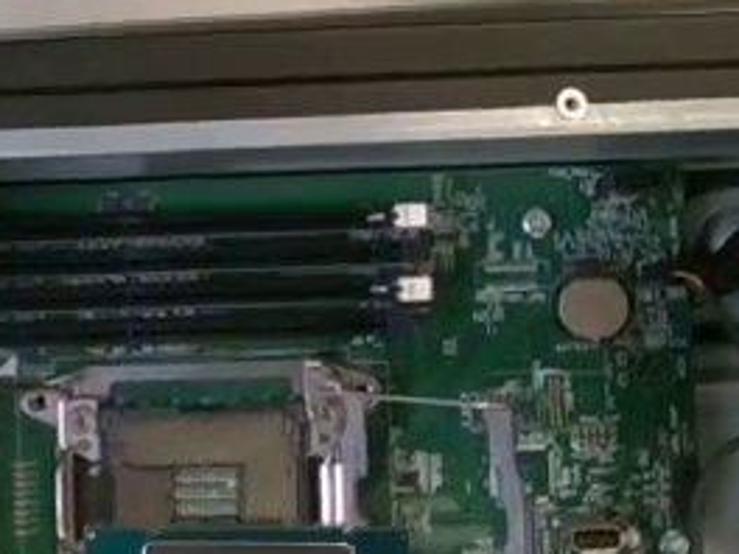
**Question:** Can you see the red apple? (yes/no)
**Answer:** no

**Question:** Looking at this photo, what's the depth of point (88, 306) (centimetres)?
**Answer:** It's roughly 31.3 centimeters from the lens.

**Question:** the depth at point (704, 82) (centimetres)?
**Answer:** Approximately 18.2 centimeters.

